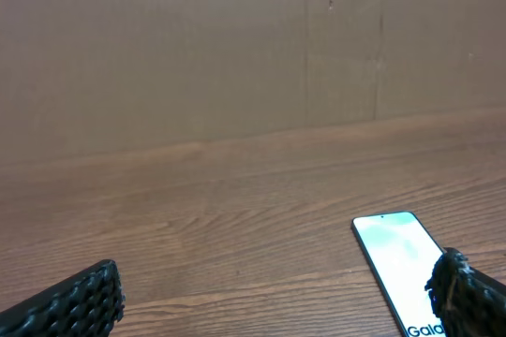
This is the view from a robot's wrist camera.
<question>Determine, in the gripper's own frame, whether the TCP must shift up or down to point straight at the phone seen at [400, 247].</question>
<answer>In the gripper's frame, pointing straight at the phone seen at [400, 247] requires the gripper to move down.</answer>
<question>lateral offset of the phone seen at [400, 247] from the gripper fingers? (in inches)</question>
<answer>I need to move sideways to line up with the phone seen at [400, 247], and the move is 5.4 inches right.</answer>
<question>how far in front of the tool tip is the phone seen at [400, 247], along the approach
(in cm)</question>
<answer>Moving straight along its axis, the tool tip reaches the level of the phone seen at [400, 247] after 17.7 centimeters.</answer>
